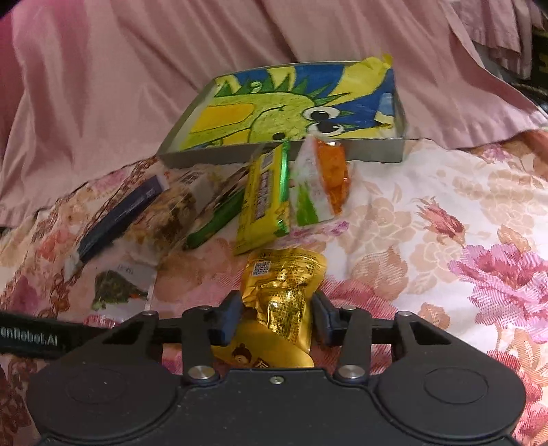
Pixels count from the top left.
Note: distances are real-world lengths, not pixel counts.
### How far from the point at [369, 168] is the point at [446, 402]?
24.5 cm

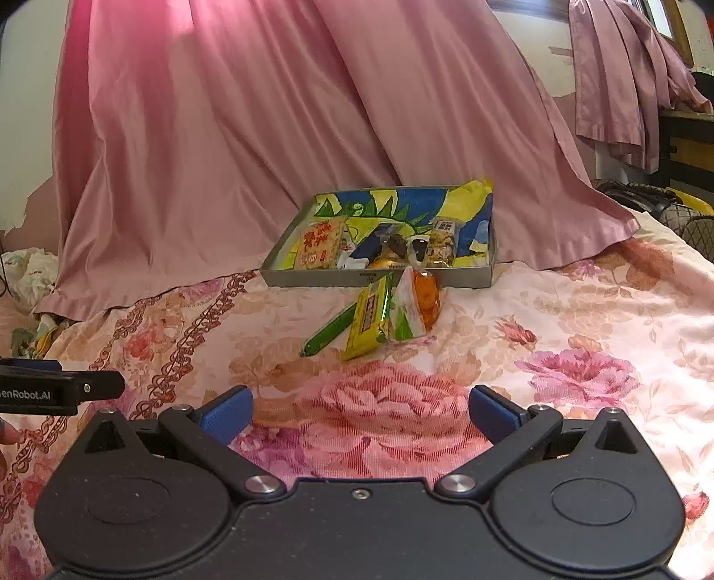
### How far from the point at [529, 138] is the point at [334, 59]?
40.4 cm

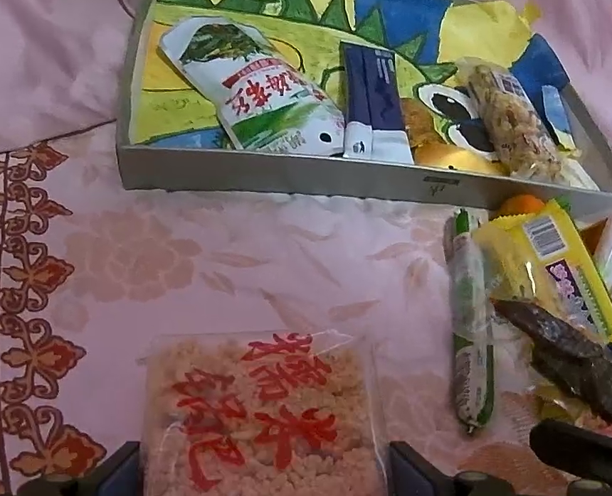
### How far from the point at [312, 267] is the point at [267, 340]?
9.4 cm

